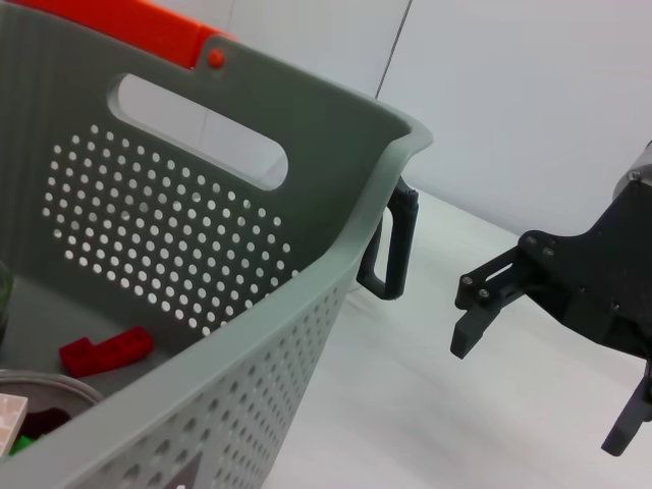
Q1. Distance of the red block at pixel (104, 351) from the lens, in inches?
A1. 13.8 in from the camera.

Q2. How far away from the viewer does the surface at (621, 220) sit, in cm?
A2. The camera is 30.5 cm from the surface at (621, 220).

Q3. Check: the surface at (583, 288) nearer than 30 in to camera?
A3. yes

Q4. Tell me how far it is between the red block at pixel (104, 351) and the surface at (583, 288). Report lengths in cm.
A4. Somewhere around 25.9 cm.

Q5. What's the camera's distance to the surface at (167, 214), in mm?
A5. It's 351 mm away.

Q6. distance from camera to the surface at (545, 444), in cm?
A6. The camera is 42.9 cm from the surface at (545, 444).

